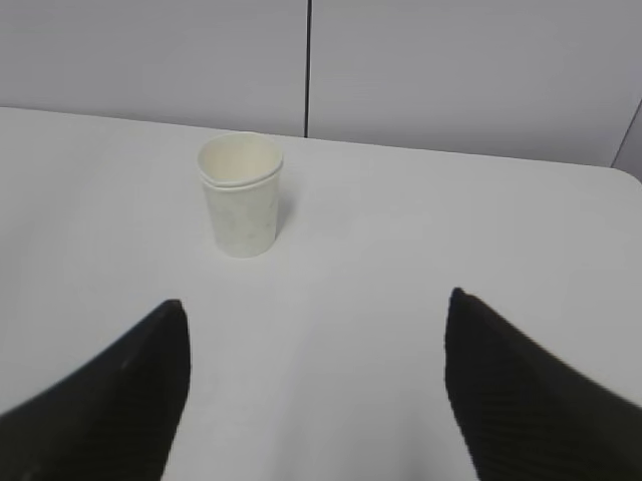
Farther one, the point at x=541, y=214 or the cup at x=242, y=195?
the point at x=541, y=214
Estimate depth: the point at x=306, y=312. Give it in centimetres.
~38.4 cm
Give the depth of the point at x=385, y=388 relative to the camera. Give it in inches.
~13.2 in
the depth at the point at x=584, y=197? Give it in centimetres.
~51.9 cm
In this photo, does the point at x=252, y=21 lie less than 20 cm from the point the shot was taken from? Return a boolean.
false
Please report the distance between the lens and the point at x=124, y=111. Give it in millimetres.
~613 mm
